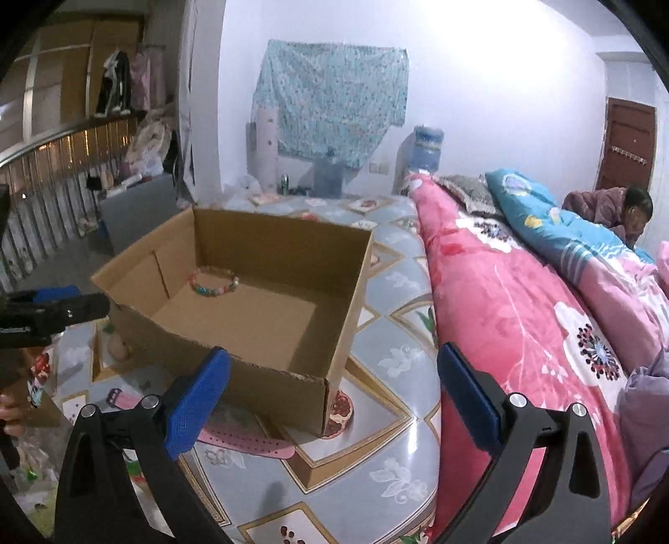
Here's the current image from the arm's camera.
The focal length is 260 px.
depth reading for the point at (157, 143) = 1.53 m.
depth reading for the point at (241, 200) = 0.73 m.
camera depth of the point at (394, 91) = 1.71 m.
